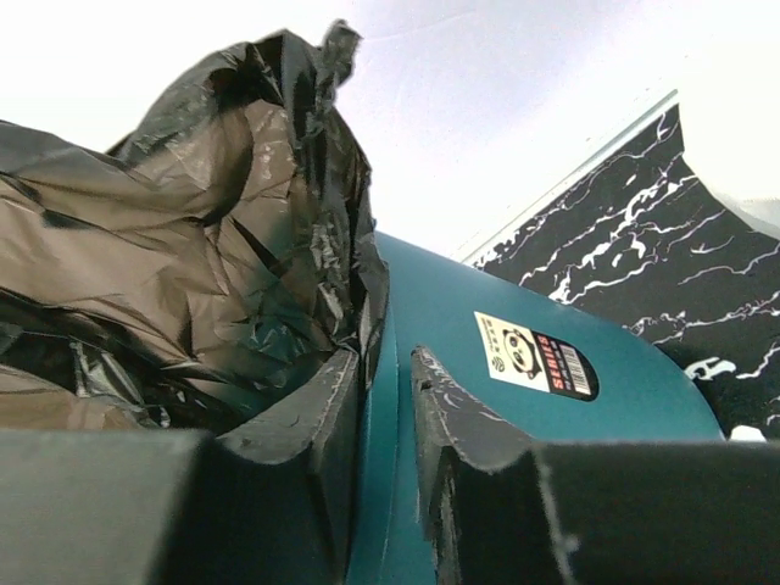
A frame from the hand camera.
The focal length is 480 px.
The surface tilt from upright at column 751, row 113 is 46 degrees.
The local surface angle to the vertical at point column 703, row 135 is 55 degrees.
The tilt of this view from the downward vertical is 62 degrees.
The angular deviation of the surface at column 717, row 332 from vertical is 90 degrees.
